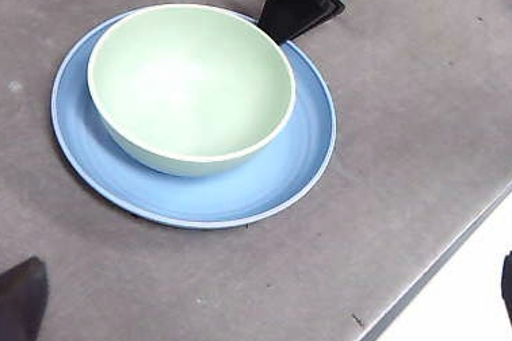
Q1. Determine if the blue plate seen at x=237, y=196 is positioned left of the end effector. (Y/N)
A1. Y.

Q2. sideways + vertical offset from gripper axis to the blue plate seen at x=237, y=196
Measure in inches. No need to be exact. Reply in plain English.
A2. The sideways and vertical offset from the gripper's axis to the blue plate seen at x=237, y=196 is 1 in left and 5 in down.

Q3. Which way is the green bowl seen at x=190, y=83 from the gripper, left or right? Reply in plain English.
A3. For alignment with the green bowl seen at x=190, y=83, the direction of travel is left.

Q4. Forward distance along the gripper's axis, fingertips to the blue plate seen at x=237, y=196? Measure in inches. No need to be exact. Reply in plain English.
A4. The remaining forward travel before the fingers are even with the blue plate seen at x=237, y=196 is 11 in.

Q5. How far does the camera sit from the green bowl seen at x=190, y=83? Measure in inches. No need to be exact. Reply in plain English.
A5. The green bowl seen at x=190, y=83 has a depth from the camera of 18 in.

